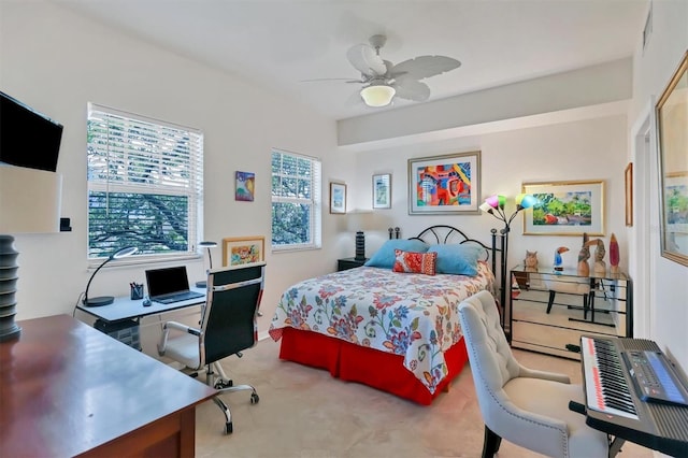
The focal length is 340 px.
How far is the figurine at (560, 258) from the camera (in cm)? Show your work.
Edges: (563, 246), (555, 271)
True size ~ 27.9 cm
Size in the image = sqrt((563 - 555)**2 + (271 - 246)**2) = 26 px
Depth = focal length * true size / size in the image = 340 * 27.9 / 26 = 364.8 cm
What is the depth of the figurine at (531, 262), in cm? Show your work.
Edges: (531, 251), (531, 271)
True size ~ 23.0 cm
Size in the image = 271 - 251 = 20 px
Depth = focal length * true size / size in the image = 340 * 23.0 / 20 = 391.0 cm
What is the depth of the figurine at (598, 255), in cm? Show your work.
Edges: (596, 239), (602, 276)
True size ~ 38.1 cm
Size in the image = sqrt((602 - 596)**2 + (276 - 239)**2) = 37 px
Depth = focal length * true size / size in the image = 340 * 38.1 / 37 = 350.1 cm
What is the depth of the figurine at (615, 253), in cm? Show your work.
Edges: (614, 233), (614, 273)
True size ~ 39.0 cm
Size in the image = 273 - 233 = 40 px
Depth = focal length * true size / size in the image = 340 * 39.0 / 40 = 331.5 cm
